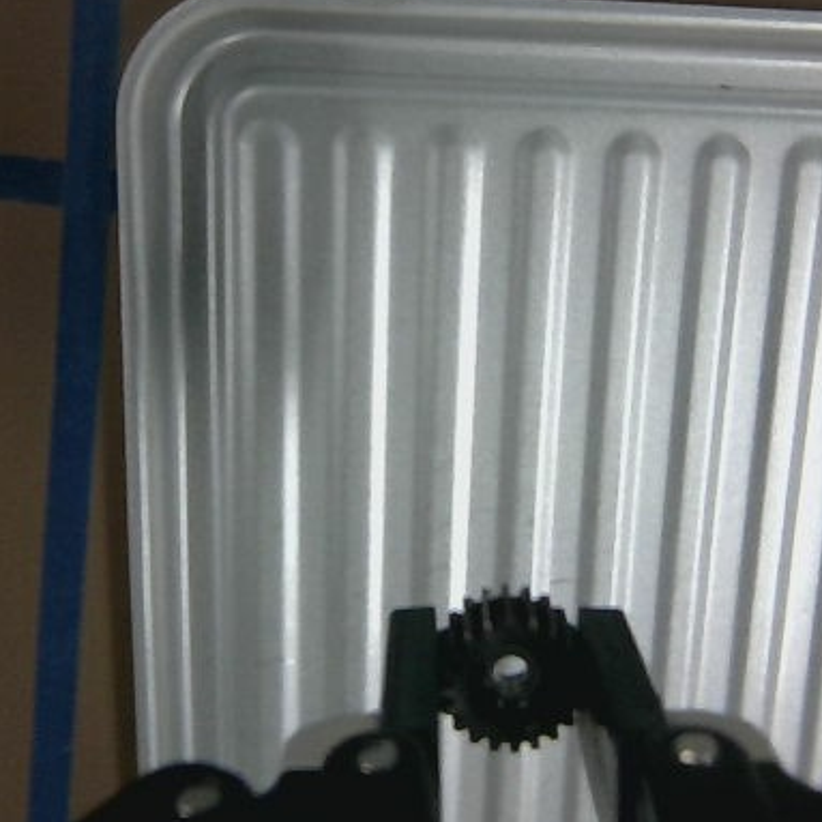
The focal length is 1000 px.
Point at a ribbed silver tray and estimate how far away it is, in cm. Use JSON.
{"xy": [623, 303], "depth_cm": 22.8}
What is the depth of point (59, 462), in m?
0.231
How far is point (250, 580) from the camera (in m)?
0.237
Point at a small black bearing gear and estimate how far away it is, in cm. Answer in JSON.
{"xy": [507, 655], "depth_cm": 14.2}
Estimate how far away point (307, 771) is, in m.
0.110
